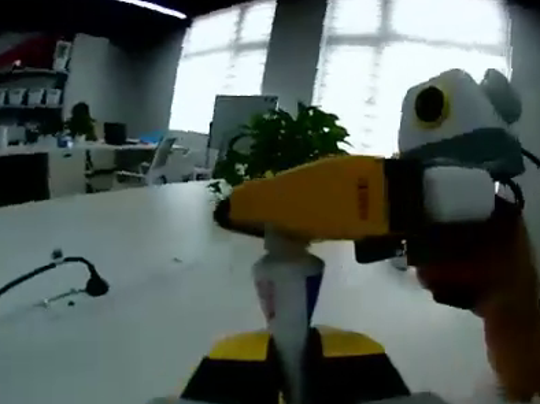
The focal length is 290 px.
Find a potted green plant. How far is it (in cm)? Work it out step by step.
Position in the image: (278, 141)
Opposite edges: (217, 162), (337, 122)
Size in pixels = √((337 - 217)² + (162 - 122)²) = 126 px
Real size ≈ 40.6 cm
Depth = focal length · real size / size in pixels = 290 · 40.6 / 126 = 93.4 cm
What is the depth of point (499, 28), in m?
1.549
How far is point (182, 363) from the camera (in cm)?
27.0
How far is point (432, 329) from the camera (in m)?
0.383
